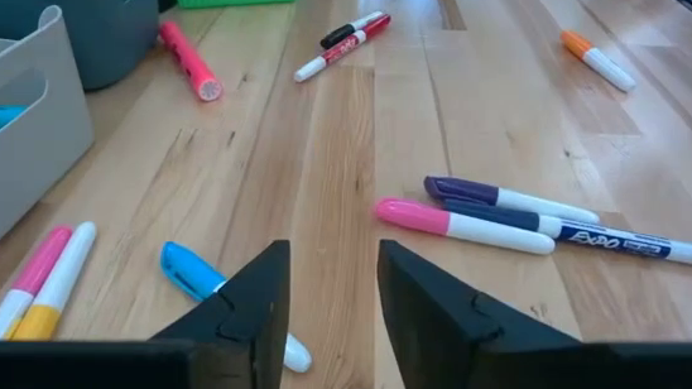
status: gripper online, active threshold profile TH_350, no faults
how far the blue marker at (190,269) from gripper fingers
A rough figure will do. Answer in a sentence. -> The distance from the fingertips to the blue marker at (190,269) is 99 mm.
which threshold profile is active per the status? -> TH_350
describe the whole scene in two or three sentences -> Several markers in different colors lie loose on a light wood surface, some grouped together and some on their own. A light grey container and a darker one sit at the upper left, with a bit of something green at the top edge. Two black gripper fingers reach in from the bottom of the frame.
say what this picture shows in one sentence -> A black two-fingered gripper over a wooden table with colorful markers scattered on it and containers at the left edge.
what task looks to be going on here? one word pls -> Tidying
